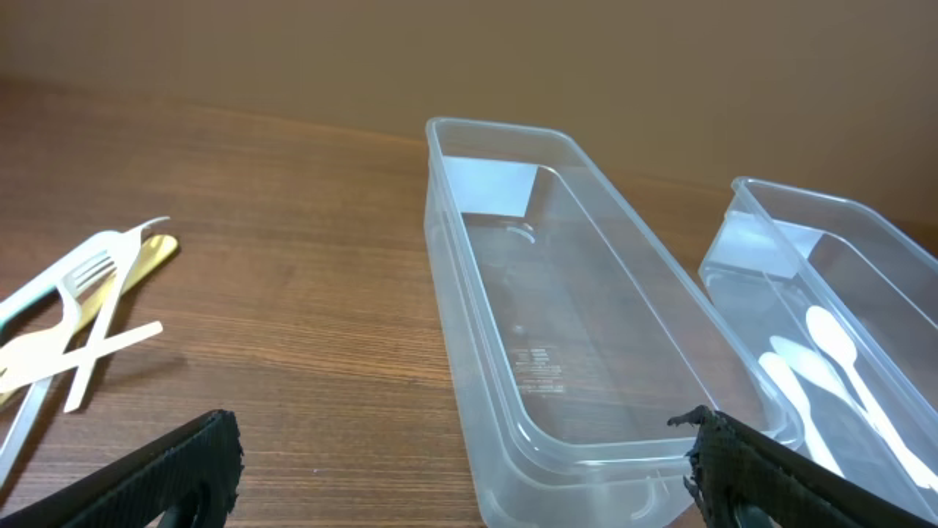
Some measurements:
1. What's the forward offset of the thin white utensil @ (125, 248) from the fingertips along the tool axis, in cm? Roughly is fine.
Approx. 23 cm.
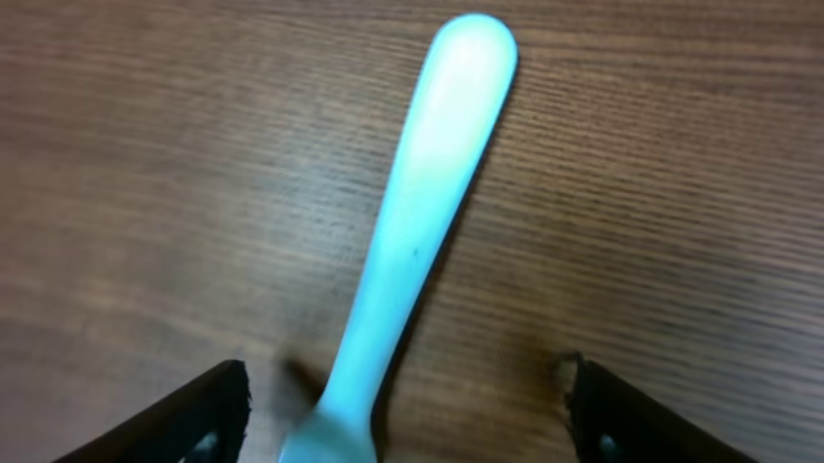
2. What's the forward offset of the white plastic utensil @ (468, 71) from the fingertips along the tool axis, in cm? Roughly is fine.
Approx. 4 cm.
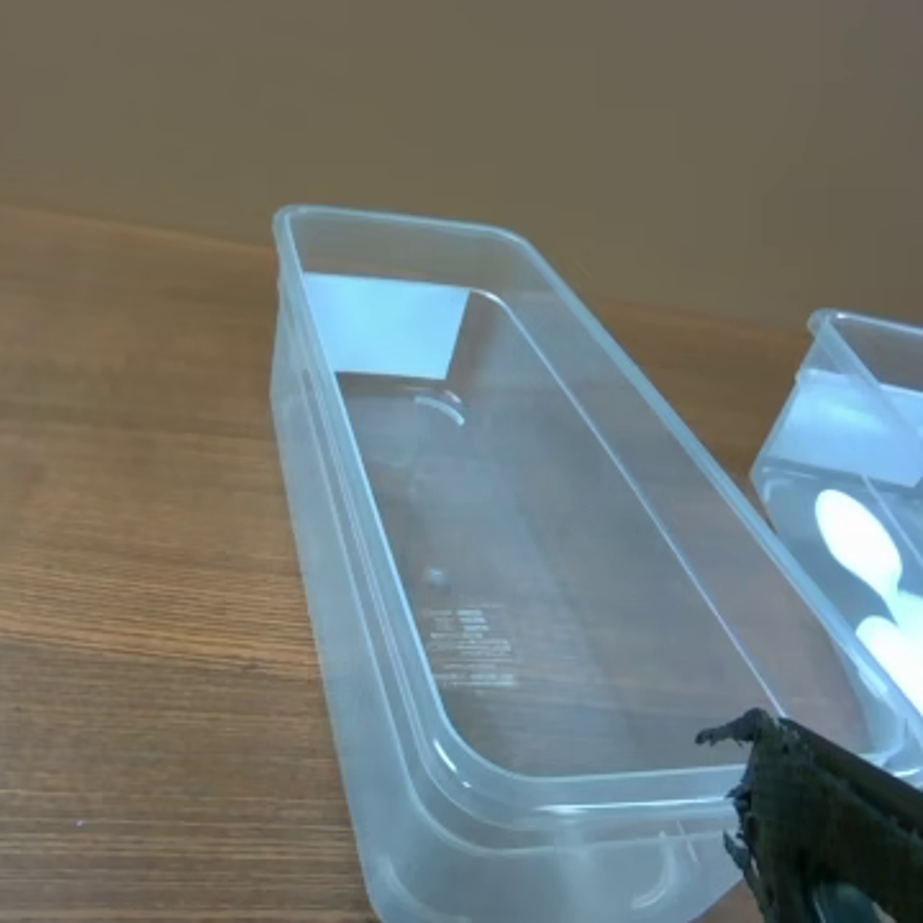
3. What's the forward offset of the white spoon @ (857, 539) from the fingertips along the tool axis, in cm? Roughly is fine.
Approx. 30 cm.
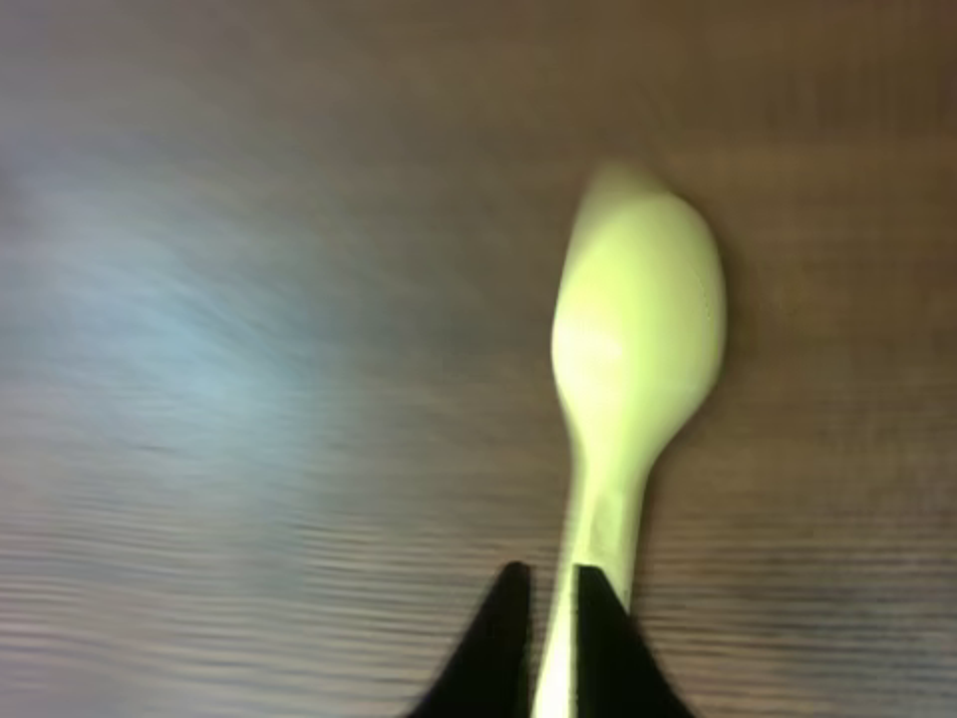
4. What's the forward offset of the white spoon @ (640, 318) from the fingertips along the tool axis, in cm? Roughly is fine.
Approx. 4 cm.
